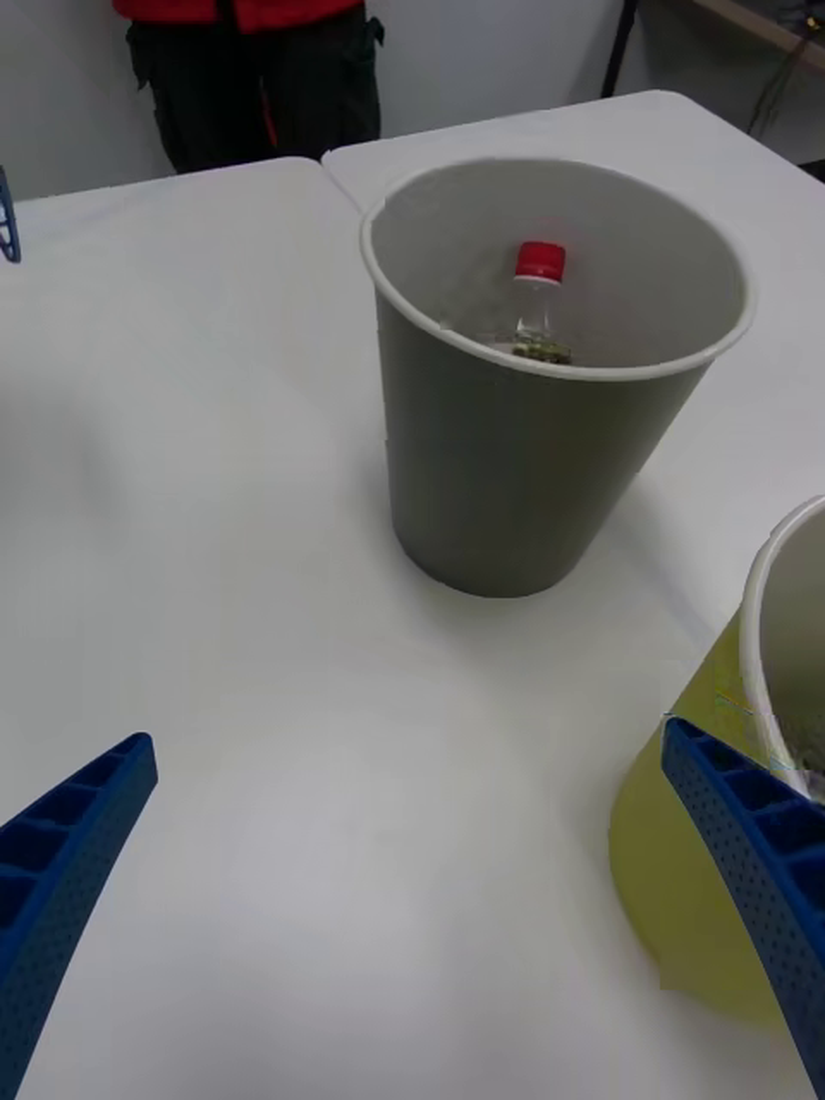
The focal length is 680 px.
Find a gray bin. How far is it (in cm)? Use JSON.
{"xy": [516, 447], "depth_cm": 34.5}
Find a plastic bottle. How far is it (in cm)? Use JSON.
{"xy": [538, 305], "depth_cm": 44.1}
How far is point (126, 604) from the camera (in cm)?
46.1
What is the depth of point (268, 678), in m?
0.442
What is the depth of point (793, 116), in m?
2.106
